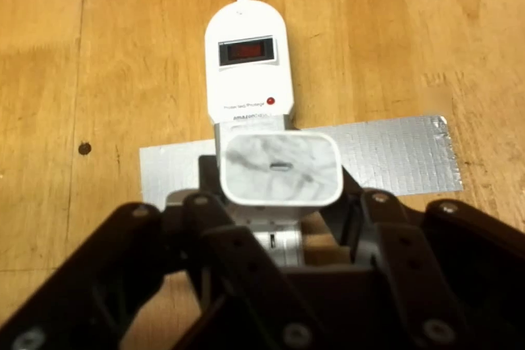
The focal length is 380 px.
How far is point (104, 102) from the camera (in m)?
0.273
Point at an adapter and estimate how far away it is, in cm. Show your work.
Location: (282, 173)
Edge pixels: (219, 167), (341, 170)
Span in the image = √((341 - 219)² + (170 - 167)²) = 122 px
True span ≈ 4.5 cm
Depth = focal length · true span / span in the image = 380 · 4.5 / 122 = 14.0 cm
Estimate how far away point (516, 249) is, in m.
0.103
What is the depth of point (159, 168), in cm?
25.3
